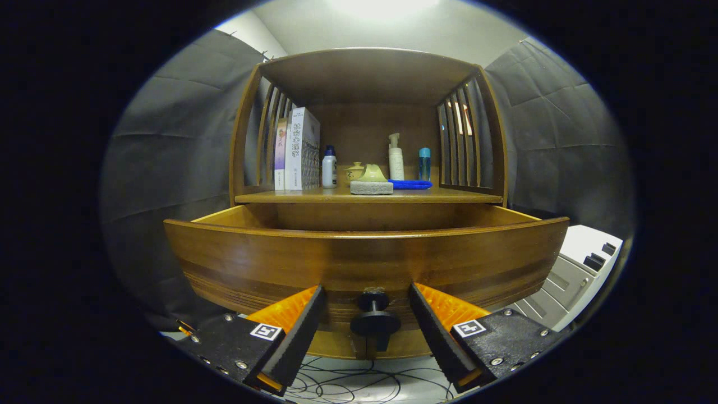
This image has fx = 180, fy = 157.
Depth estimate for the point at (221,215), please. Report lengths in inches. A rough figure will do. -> 9in.
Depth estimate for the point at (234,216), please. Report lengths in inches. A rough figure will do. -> 11in.
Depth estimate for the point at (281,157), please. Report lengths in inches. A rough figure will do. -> 18in.
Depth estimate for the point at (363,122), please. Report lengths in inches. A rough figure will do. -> 23in.
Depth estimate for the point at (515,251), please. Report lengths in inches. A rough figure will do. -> 6in.
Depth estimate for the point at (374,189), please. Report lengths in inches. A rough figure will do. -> 12in.
